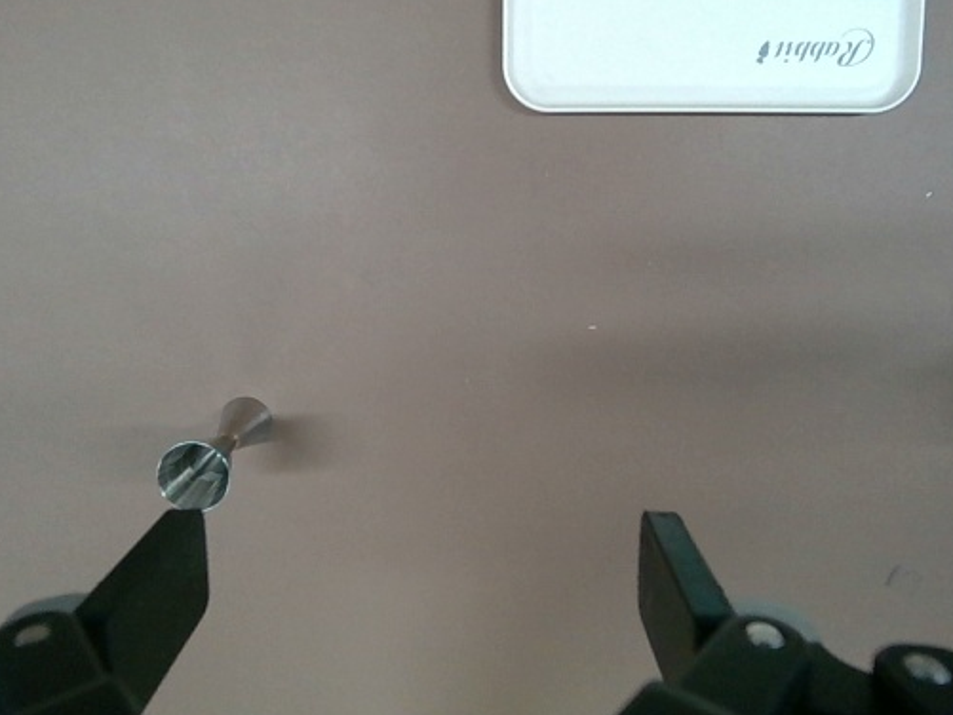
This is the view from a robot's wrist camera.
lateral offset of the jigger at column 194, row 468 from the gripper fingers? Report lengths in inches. left: 7
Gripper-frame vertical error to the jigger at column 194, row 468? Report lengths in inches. down: 4
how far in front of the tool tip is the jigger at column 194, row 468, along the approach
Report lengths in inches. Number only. 12
